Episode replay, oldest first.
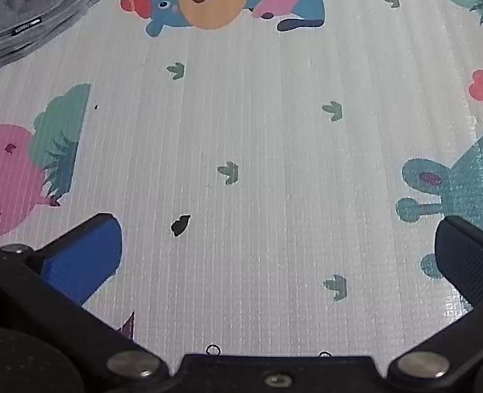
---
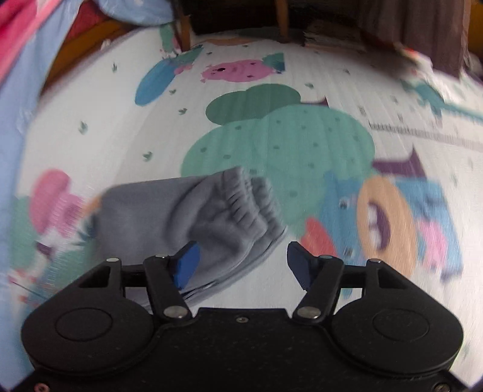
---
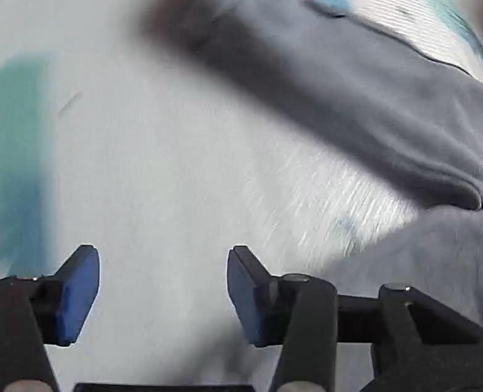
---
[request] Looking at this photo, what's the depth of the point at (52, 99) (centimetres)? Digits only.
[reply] 23.6
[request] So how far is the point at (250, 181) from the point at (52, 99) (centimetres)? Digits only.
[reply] 12.4
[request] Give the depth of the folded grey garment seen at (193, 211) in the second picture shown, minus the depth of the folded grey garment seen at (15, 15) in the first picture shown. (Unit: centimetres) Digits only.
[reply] -27.9
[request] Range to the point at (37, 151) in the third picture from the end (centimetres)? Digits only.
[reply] 51.9
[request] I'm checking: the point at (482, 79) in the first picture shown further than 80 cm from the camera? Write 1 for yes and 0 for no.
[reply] 0
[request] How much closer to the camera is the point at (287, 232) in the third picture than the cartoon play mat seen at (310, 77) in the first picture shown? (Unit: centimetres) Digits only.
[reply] 26.8
